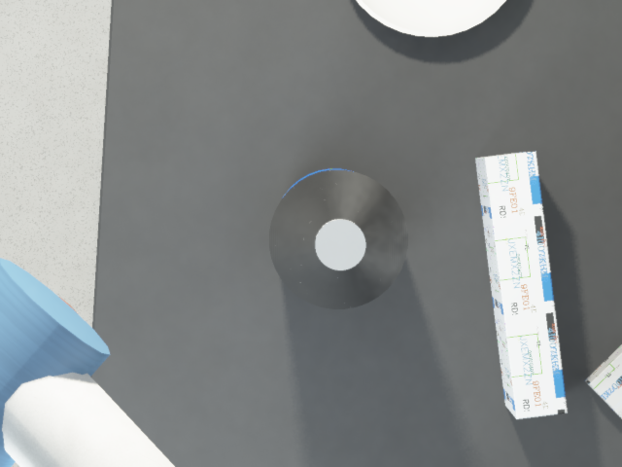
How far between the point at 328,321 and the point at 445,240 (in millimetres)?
106

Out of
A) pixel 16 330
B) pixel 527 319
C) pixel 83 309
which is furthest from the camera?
pixel 83 309

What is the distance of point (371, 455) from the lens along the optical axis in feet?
4.95

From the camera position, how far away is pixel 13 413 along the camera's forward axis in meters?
1.02

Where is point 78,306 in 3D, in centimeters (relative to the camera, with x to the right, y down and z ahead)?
(-28.3, 8.9, 244.5)

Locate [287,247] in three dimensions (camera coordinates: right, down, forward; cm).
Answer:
(-1.5, 0.9, 124.9)

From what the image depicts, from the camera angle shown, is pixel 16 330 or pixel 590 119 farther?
pixel 590 119

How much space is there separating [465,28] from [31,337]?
547mm

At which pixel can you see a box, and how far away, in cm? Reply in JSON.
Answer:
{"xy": [521, 284], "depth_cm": 142.2}

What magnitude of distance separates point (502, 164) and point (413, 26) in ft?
0.43

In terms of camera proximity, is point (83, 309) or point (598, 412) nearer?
point (598, 412)

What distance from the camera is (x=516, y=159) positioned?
141.9cm

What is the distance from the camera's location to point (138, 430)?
3.404 ft

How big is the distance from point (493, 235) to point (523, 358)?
8.9 centimetres

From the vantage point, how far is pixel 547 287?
142.2 cm

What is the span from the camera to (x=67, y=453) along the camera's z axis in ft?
3.33

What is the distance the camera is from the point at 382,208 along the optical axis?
4.103ft

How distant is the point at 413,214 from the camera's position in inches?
59.16
